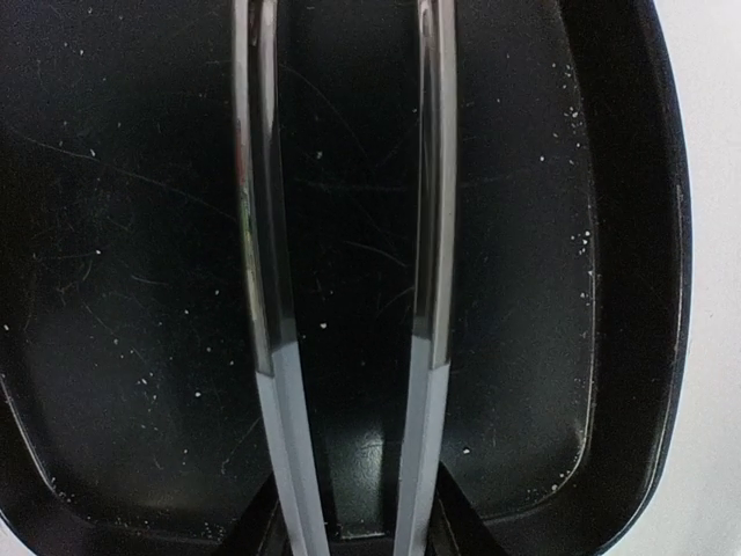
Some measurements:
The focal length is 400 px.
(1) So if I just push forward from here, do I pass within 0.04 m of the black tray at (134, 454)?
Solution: Nope.
